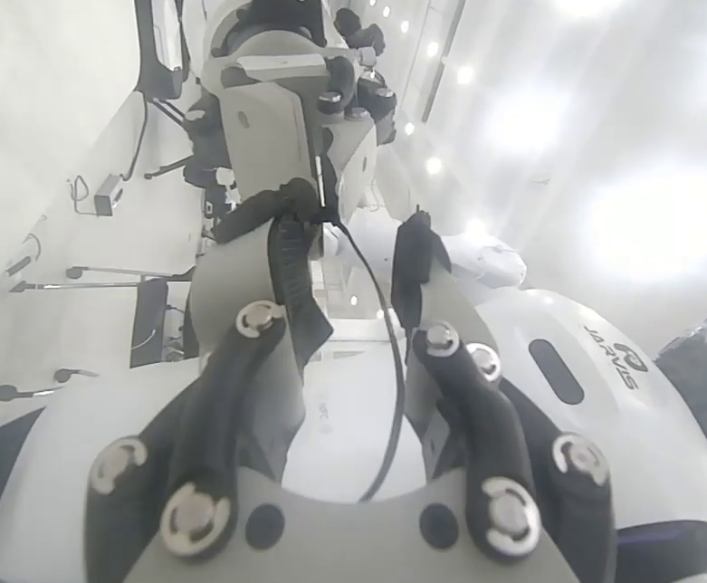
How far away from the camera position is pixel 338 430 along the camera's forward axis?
37.1 cm

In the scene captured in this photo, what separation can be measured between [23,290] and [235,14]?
1.980 meters

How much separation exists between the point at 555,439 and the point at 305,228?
8.5 centimetres

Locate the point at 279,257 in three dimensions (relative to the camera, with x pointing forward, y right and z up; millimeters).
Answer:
(115, -21, 11)

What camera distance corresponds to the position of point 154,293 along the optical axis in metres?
1.812

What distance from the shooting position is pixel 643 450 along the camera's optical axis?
349mm

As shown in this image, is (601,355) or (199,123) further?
(601,355)

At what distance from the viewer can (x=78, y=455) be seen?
33.1 cm

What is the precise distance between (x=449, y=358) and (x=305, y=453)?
0.298 metres

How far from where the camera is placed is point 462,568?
0.057 metres

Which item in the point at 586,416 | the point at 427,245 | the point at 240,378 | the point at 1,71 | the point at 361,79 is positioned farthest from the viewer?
the point at 586,416

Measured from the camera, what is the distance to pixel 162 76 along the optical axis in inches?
81.90

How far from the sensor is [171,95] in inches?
87.45

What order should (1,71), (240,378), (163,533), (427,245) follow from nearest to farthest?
(163,533)
(240,378)
(427,245)
(1,71)

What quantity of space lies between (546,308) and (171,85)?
7.879ft

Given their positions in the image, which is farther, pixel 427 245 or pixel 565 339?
pixel 565 339

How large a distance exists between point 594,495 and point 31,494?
37.3 centimetres

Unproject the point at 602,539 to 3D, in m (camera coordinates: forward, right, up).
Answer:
(0.065, 0.037, -0.036)

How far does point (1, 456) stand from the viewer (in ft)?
1.579

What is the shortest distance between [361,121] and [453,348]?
0.094 meters

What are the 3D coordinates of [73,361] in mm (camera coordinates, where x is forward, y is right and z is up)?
(2036, -1341, -310)

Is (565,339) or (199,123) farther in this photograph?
(565,339)

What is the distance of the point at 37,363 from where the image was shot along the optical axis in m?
1.789
